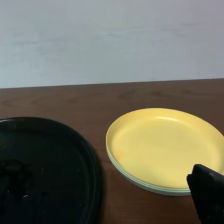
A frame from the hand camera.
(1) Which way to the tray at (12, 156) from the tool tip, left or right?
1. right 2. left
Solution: 2
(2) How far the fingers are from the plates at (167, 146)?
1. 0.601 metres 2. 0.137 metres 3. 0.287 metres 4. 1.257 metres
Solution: 3
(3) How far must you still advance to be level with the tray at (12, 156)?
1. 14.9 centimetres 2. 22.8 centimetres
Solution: 2
